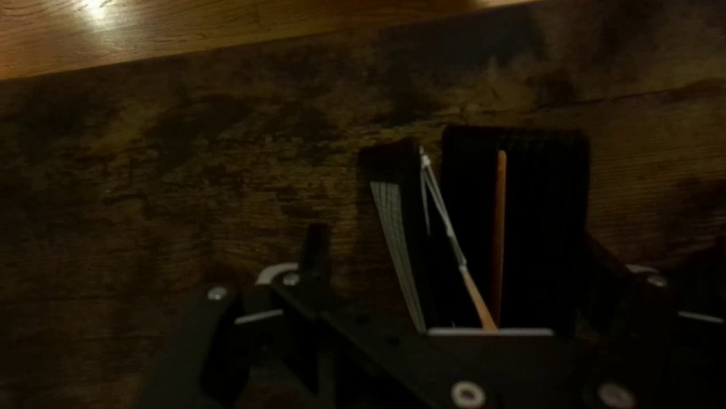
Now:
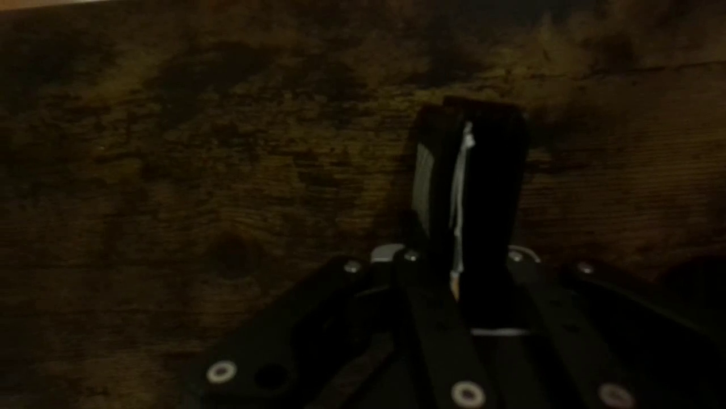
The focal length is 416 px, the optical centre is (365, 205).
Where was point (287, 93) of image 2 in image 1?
[268, 136]
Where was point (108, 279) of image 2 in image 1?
[114, 309]
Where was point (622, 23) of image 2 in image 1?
[561, 62]
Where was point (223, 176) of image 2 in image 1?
[214, 212]
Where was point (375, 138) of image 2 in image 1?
[347, 173]
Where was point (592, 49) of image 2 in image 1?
[536, 86]
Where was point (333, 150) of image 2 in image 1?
[311, 185]
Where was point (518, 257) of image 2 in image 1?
on the gripper
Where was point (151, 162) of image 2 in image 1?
[150, 202]
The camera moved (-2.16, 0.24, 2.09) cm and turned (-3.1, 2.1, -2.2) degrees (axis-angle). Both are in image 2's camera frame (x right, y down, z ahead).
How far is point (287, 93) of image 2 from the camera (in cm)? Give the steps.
Same point in image 1: (268, 136)
Lens distortion: small
With the camera's turn undone = (268, 136) rotated by (3.1, -2.1, 2.2) degrees = (254, 108)
Disparity in x = 254 − 287 = -33 px
Pixels from centre = 254 − 365 = -111 px
Depth = (focal length × move right − pixels from centre × move ahead) ÷ disparity = (416 × (-2.16) − (-111) × 2.09) ÷ (-33) = (-898.56 − (-231.99)) ÷ (-33) = -666.57 ÷ (-33) = 20.2 cm
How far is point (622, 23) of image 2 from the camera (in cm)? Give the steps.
Same point in image 1: (561, 62)
Lens distortion: small
With the camera's turn undone = (561, 62) rotated by (3.1, -2.1, 2.2) degrees = (552, 46)
Disparity in x = 552 − 622 = -70 px
Pixels from centre = 552 − 365 = 187 px
Depth = (focal length × move right − pixels from centre × move ahead) ÷ disparity = (416 × (-2.16) − 187 × 2.09) ÷ (-70) = (-898.56 − 390.83) ÷ (-70) = -1289.39 ÷ (-70) = 18.4 cm
